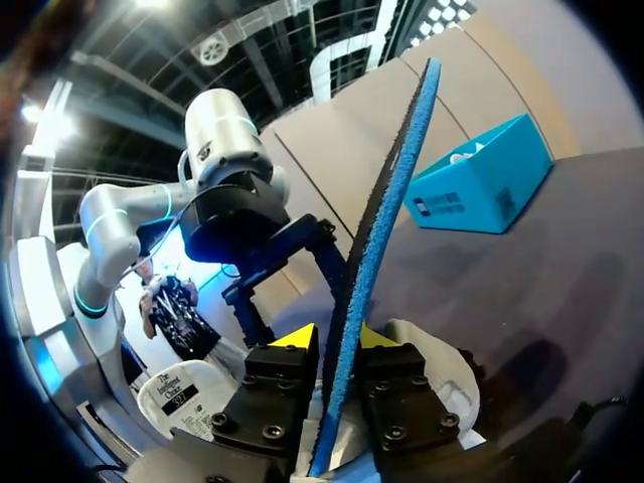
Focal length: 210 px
Operator: Depth reading at the surface at column 480, row 298?
Robot: Roughly 0.215 m
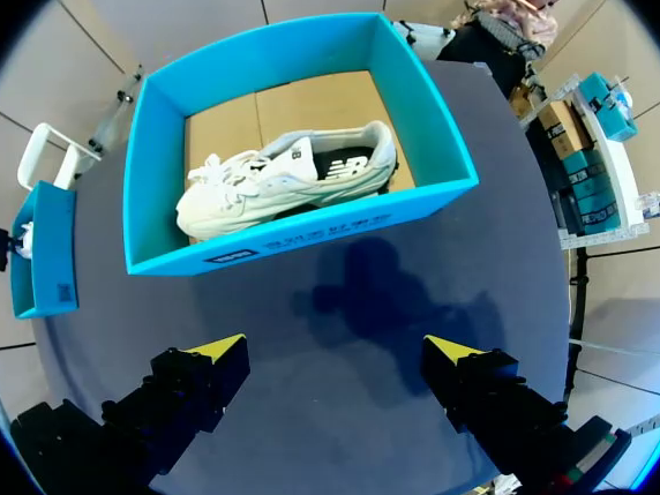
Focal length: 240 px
Operator: Depth reading at the white shoe @ column 285, row 174?
Robot: Roughly 0.217 m
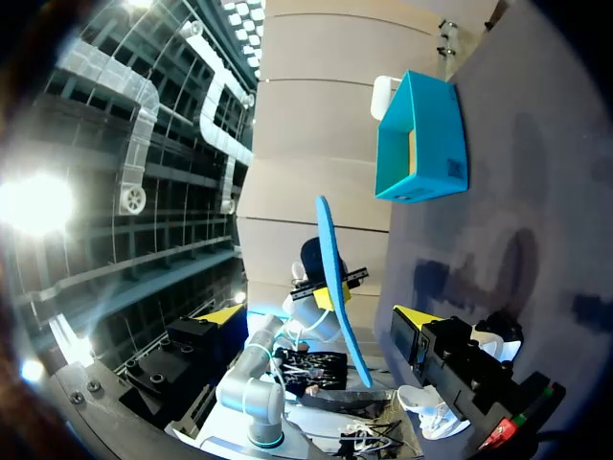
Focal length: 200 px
Operator: Depth reading at the surface at column 285, row 90?
Robot: Roughly 1.556 m
